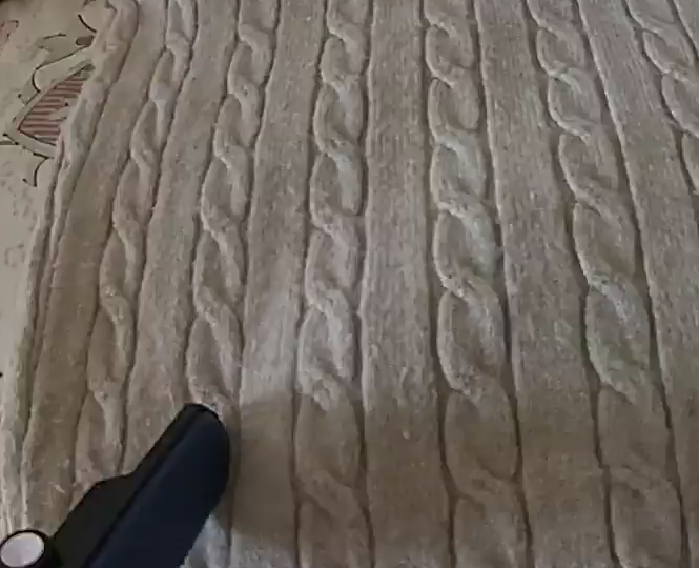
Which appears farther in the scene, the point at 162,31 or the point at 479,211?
the point at 162,31

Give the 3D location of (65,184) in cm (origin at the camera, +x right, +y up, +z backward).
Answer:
(-7.7, 2.4, -16.0)

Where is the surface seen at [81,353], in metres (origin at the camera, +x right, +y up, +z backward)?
(-0.061, -0.016, -0.137)

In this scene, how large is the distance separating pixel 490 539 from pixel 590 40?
120mm

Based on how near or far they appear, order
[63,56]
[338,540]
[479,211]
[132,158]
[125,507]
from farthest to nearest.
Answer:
[63,56]
[132,158]
[479,211]
[338,540]
[125,507]

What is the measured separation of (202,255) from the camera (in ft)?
0.464

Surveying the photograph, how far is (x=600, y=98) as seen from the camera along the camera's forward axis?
139 millimetres

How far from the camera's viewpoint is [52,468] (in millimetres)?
127

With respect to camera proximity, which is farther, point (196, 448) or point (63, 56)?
point (63, 56)

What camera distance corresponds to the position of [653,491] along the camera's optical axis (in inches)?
3.99

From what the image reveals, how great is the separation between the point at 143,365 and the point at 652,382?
4.02 inches

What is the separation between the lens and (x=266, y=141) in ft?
0.494

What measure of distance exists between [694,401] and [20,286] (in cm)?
15.9

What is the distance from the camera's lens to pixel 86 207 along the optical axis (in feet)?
0.508

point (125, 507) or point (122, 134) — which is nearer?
point (125, 507)

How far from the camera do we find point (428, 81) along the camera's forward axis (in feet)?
0.494

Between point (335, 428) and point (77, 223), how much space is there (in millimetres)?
85

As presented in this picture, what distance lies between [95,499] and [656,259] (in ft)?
0.366

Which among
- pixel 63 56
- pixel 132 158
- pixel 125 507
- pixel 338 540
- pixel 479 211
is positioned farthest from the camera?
pixel 63 56

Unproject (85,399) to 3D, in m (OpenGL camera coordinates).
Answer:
(-0.059, -0.025, -0.133)

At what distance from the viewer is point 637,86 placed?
138 mm

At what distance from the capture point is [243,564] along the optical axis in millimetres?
112

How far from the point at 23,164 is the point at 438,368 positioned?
0.457 feet
